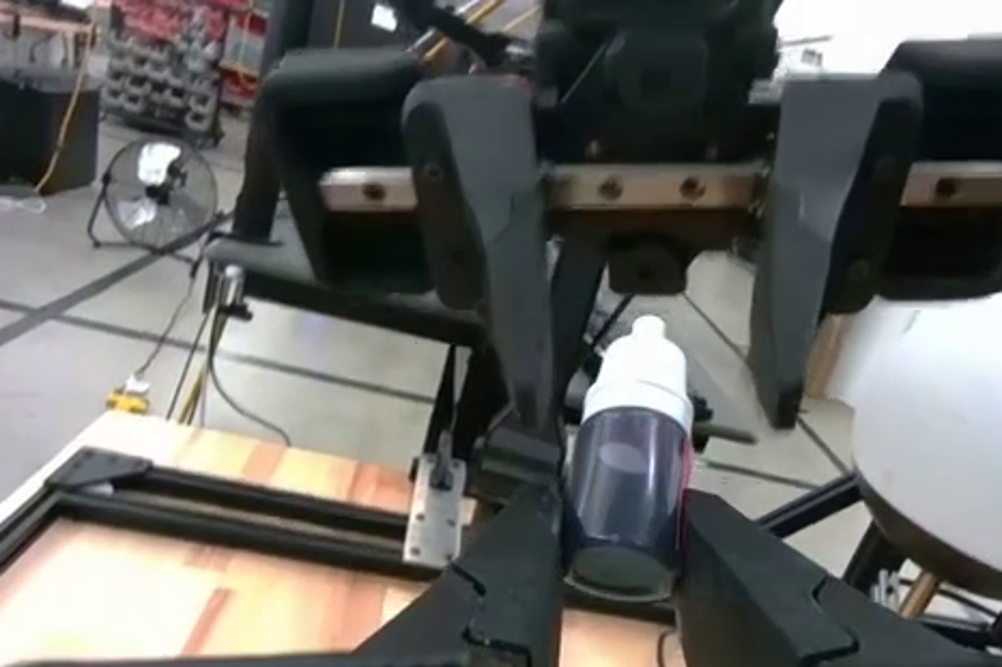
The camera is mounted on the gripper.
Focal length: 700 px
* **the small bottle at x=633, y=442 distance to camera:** 10.0 cm
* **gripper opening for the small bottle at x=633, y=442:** 1.7 cm
